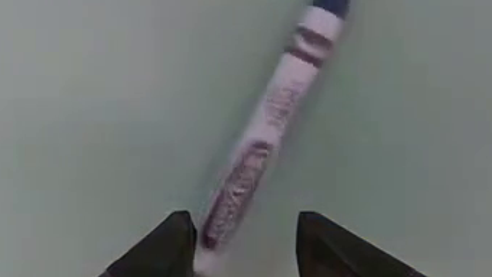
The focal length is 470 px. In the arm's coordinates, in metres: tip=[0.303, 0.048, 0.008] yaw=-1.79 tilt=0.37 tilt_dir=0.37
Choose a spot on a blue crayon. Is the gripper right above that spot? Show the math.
Blue crayon: at (273, 127)
Where the gripper would land: (244, 235)
Error right in the picture ≈ 0.007 m
Error up in the picture ≈ 0.025 m
Picture right, in the arm's axes = (cos(yaw), sin(yaw)) = (cos(-1.79), sin(-1.79)) = (-0.217, -0.976)
Picture up, in the arm's axes = (-sin(yaw), cos(yaw)) = (0.976, -0.217)
Move = error right × picture right + error up × picture up = 0.007 × (-0.217, -0.976) + 0.025 × (0.976, -0.217) = (0.023, -0.012) m
Target = tip + move = (0.303, 0.048) + (0.023, -0.012) = (0.326, 0.036) m
Distance to move = √(0.023² + (-0.012)²) = 0.026 m
Lined up (within 0.02 m)? 0.026 ≥ 0.02, so no
